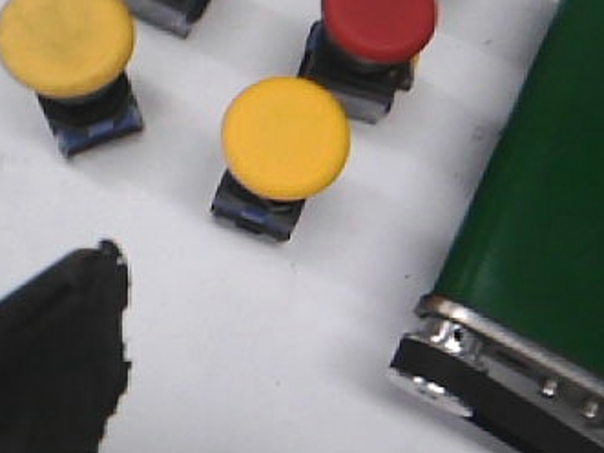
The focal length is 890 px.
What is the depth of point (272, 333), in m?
0.317
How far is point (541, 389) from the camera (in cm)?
27.3
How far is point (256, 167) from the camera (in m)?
0.258
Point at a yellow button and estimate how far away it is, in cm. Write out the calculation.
Pixel: (285, 128)
Endpoints: (221, 138), (349, 138)
Size in the image = 349 - 221 = 128 px
Actual size ~ 3.7 cm
Depth = focal length * actual size / size in the image = 890 * 3.7 / 128 = 25.7 cm
